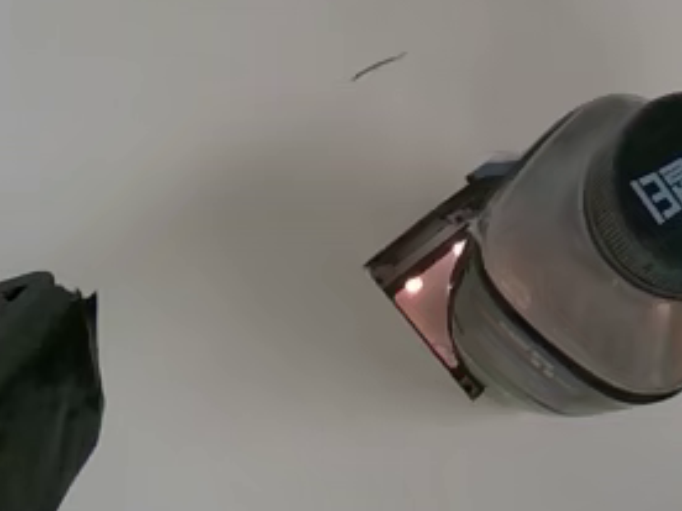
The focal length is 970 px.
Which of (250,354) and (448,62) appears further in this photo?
(448,62)

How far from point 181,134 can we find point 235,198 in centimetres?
3.0

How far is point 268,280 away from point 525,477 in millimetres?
111

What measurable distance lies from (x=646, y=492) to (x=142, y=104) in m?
0.22

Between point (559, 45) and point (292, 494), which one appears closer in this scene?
point (292, 494)

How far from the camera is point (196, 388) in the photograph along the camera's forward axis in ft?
1.09

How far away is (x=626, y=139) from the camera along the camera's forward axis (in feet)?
0.58

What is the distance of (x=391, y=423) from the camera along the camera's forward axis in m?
0.33

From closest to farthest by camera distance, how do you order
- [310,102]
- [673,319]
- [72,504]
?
1. [673,319]
2. [72,504]
3. [310,102]

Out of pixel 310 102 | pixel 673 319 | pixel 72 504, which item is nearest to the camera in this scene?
pixel 673 319

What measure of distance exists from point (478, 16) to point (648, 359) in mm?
197

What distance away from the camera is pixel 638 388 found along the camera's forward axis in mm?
211

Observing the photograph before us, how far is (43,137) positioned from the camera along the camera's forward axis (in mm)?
348

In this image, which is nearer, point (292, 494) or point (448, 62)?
point (292, 494)

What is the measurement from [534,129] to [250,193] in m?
0.11

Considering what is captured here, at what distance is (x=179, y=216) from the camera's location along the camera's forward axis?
344mm

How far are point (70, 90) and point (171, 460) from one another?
0.432 feet

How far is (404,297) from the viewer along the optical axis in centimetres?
33.9

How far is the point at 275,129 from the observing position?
0.35 m

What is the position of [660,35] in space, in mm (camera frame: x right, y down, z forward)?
(126, -87, 363)

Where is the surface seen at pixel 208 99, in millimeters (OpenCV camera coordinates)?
(-45, -55, 353)

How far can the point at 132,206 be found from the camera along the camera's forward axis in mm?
344

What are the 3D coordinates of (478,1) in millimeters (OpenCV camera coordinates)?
(53, -98, 364)
